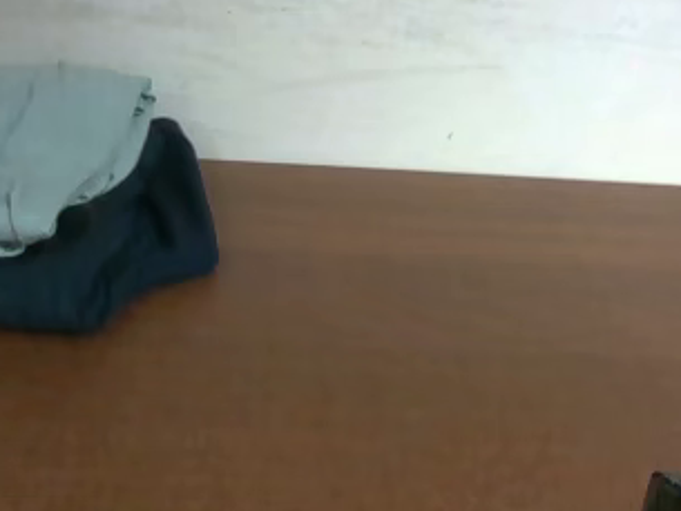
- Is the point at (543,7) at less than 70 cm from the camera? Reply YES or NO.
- YES
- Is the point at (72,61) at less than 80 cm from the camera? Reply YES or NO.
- YES
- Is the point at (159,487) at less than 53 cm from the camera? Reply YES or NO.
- YES
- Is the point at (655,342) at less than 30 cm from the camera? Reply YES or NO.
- NO
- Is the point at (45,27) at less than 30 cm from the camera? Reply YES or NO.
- NO
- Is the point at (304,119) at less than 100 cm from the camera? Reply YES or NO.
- YES
